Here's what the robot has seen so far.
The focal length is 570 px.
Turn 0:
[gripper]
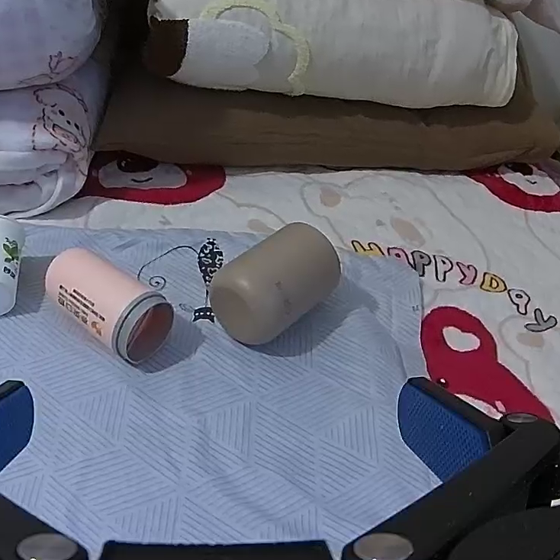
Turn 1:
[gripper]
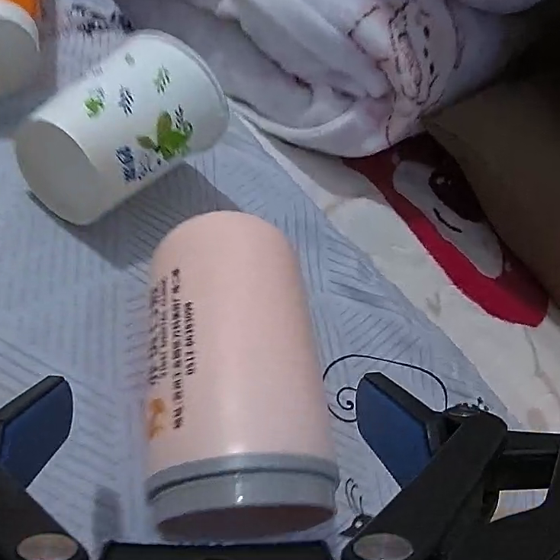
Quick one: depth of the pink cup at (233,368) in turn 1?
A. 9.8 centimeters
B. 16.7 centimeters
B
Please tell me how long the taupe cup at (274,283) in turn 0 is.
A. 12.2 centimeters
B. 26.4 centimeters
A
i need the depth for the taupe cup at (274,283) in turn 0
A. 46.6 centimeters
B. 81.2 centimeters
A
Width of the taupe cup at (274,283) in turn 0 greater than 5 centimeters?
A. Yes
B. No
A
